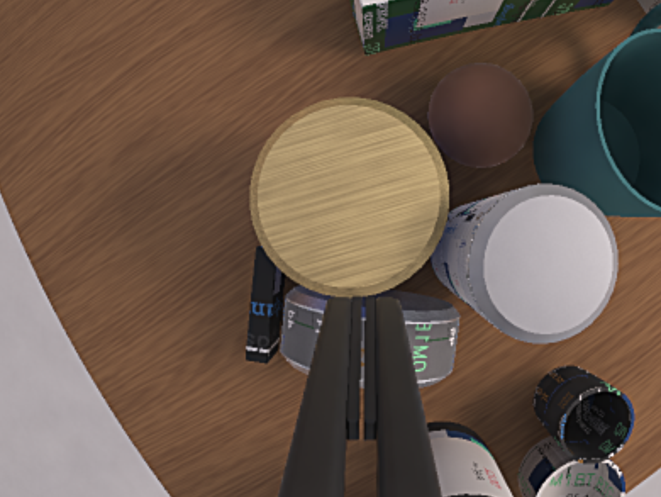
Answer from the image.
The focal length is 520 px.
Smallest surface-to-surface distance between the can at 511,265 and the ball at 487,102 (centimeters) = 1.8
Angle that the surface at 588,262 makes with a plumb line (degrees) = 90
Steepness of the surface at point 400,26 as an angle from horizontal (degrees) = 90
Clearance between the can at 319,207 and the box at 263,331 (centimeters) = 0.9
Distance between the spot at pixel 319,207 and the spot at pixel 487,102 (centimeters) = 10.5
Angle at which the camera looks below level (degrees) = 85
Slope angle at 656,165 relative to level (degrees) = 86
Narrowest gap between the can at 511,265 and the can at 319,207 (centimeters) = 0.7
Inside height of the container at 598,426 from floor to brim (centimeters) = 5.0
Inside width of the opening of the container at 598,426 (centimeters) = 3.9
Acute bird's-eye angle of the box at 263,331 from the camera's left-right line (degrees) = 83
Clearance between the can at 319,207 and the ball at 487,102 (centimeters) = 1.6
